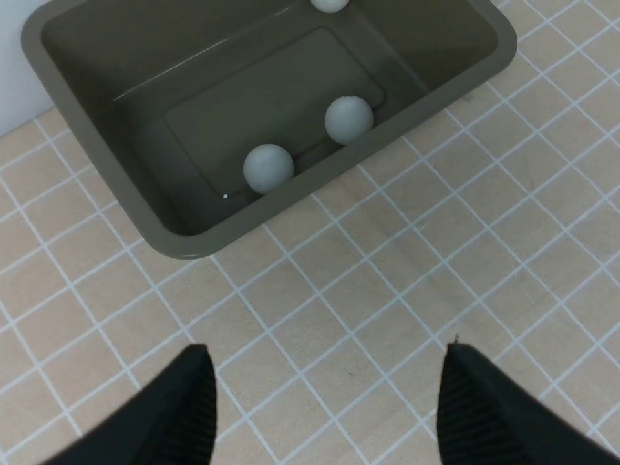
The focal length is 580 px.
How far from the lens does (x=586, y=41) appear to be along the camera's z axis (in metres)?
0.55

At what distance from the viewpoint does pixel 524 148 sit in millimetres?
503

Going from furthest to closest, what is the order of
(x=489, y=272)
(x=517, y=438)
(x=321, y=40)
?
(x=321, y=40)
(x=489, y=272)
(x=517, y=438)

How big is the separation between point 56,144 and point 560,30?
469mm

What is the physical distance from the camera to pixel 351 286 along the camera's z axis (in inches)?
17.71

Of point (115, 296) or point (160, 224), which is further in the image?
point (115, 296)

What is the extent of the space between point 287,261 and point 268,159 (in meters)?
0.08

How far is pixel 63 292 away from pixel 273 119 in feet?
0.72

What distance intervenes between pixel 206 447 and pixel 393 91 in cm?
45.4

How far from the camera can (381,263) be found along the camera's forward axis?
0.46 m

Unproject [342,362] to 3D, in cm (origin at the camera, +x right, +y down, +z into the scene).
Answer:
(2.4, 9.6, 42.7)

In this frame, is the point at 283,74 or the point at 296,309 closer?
the point at 296,309

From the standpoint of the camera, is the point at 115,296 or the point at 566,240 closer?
the point at 115,296

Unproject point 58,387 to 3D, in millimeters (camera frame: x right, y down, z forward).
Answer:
(-178, 109, 415)

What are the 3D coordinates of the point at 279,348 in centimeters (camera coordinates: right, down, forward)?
(-2.3, 8.6, 43.0)

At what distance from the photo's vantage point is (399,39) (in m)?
0.52

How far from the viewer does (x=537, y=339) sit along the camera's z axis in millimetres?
438

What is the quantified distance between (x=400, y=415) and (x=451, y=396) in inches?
12.68

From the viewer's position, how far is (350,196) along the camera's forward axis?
1.575ft

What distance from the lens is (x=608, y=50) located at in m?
0.55

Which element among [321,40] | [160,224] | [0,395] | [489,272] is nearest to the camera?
[160,224]

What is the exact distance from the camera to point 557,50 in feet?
1.79

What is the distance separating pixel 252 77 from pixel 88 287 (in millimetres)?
228
